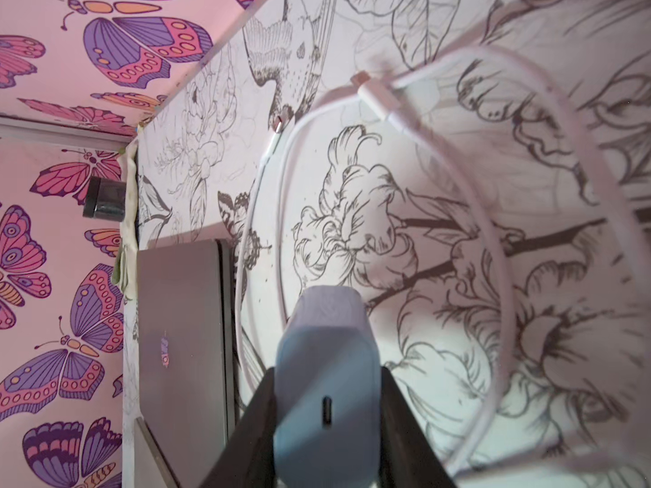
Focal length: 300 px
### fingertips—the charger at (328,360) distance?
approx. 0.8 in

